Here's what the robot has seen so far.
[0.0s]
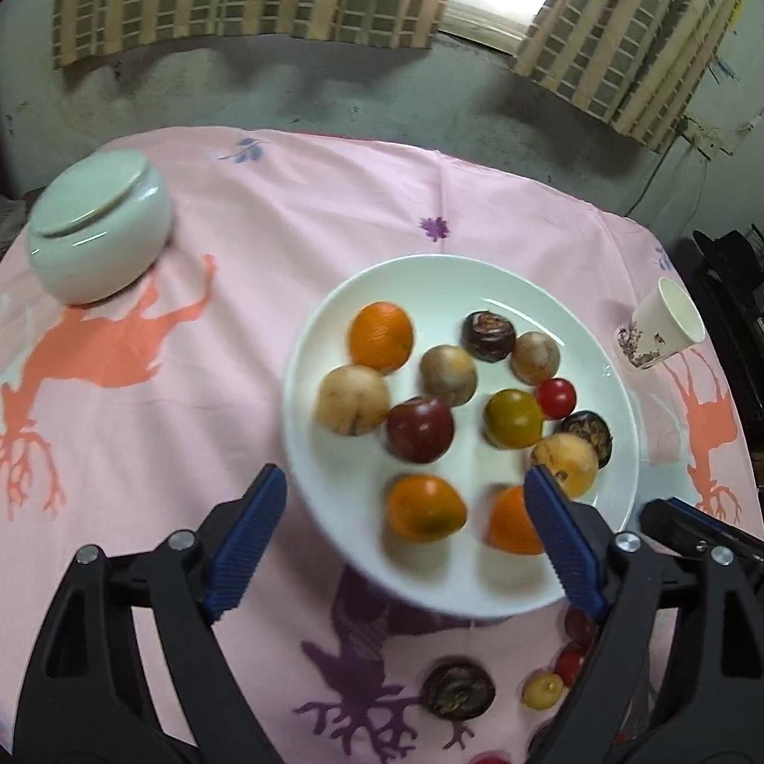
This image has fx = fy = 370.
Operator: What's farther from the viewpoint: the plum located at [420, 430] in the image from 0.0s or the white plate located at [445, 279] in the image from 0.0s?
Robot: white plate
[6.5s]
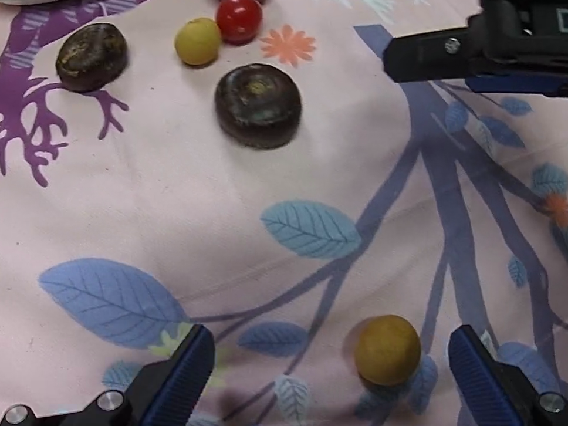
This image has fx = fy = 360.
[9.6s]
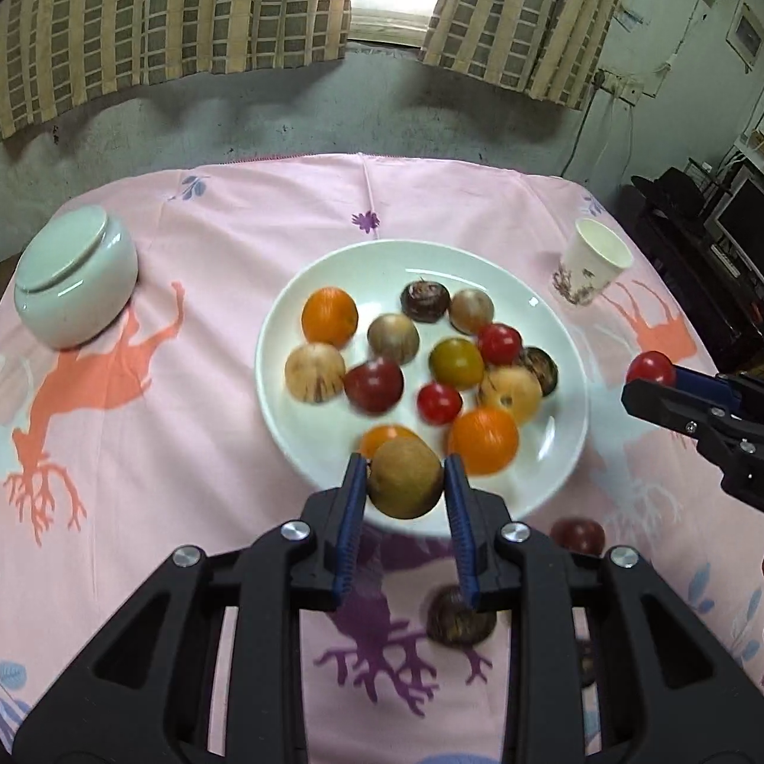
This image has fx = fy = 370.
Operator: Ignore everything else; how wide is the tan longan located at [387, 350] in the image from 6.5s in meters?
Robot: 0.027
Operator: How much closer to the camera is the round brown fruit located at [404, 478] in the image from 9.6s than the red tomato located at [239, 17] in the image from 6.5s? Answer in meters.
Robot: 0.057
